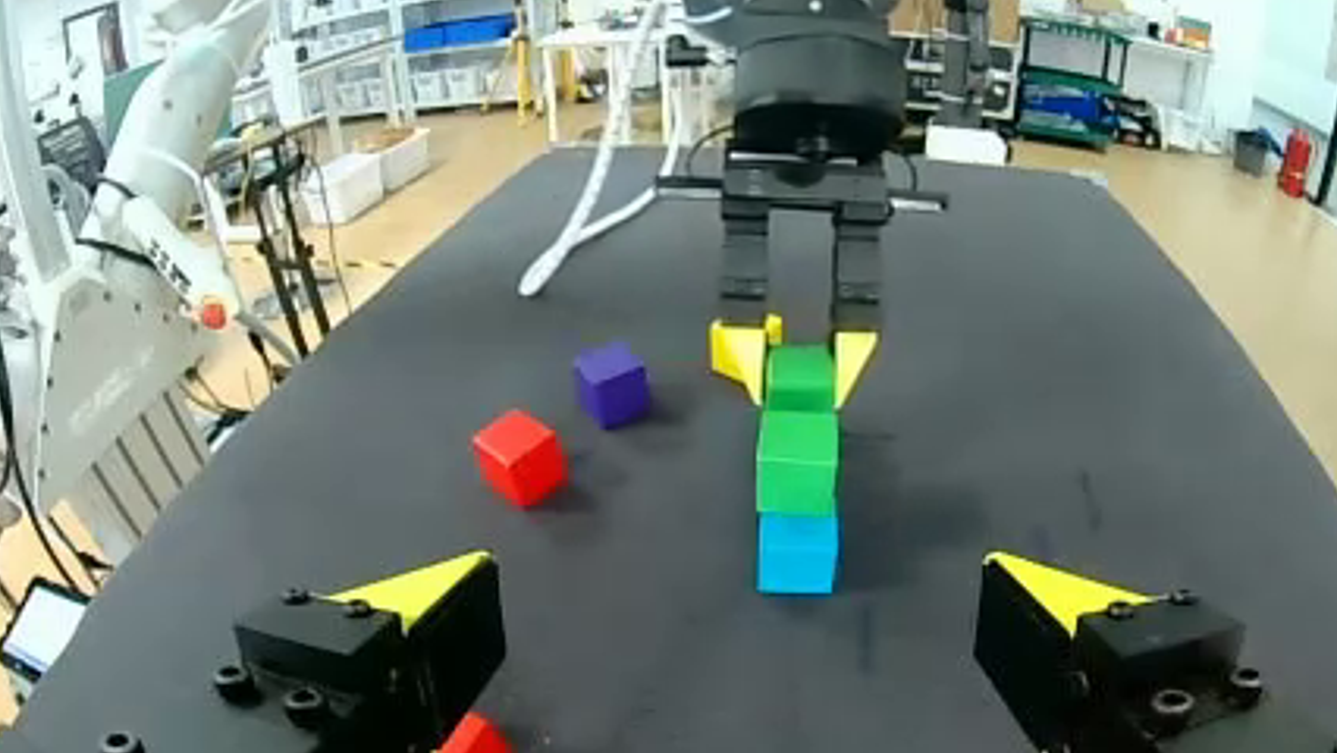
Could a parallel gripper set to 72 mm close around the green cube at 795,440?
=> Yes
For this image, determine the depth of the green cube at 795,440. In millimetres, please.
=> 250
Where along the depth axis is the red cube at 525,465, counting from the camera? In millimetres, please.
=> 285
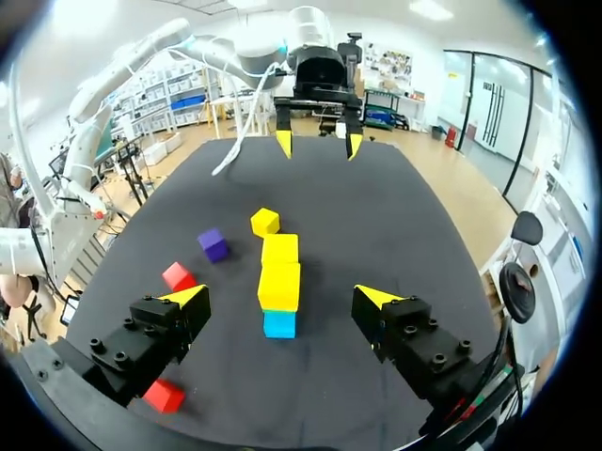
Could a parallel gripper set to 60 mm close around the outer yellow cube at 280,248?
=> Yes
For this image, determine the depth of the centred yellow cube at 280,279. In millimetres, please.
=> 145
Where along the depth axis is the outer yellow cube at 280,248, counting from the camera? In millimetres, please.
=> 166
